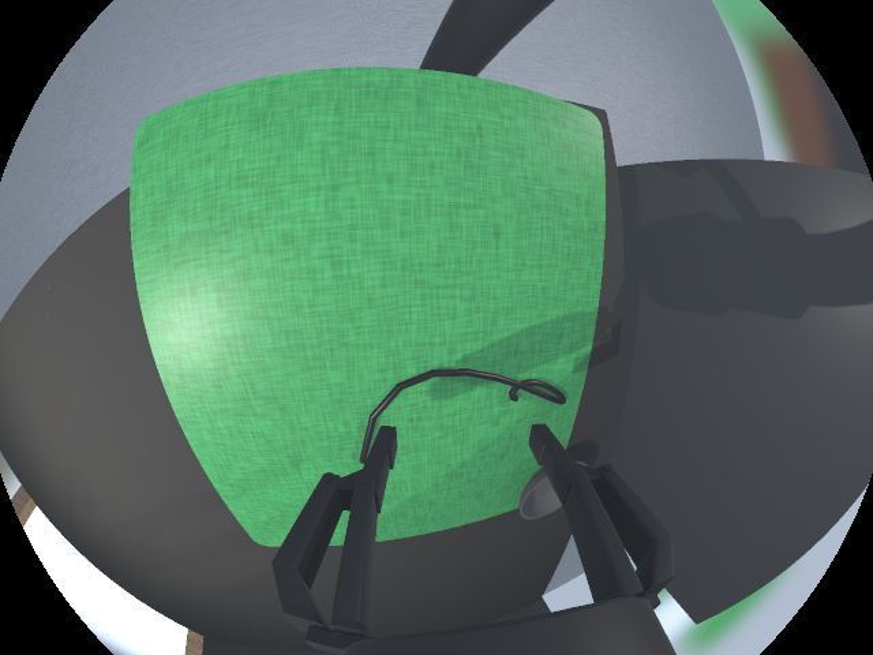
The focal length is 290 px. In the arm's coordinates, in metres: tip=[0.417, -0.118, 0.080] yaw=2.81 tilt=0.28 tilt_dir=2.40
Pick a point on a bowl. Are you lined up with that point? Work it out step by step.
Bowl: pixel (540, 497)
Going straight down, the gripper lands at: (442, 396)
Offset right in the image ~ 0.113 m
Offset up in the image ~ -0.153 m
Image right, in the arm's axes = (cos(yaw), sin(yaw)) = (cos(2.81), sin(2.81)) = (-0.946, 0.326)
Image up, in the arm's axes = (-sin(yaw), cos(yaw)) = (-0.326, -0.946)
Move = offset right * image right + offset up * image up = 0.113 * (-0.946, 0.326) + (-0.153) * (-0.326, -0.946) = (-0.057, 0.182) m
Goal = tip + move = (0.417, -0.118) + (-0.057, 0.182) = (0.360, 0.064) m
Length of the move = sqrt((-0.057)**2 + 0.182**2) = 0.191 m
Lined up (within 0.02 m)? 0.191 >= 0.02, so no
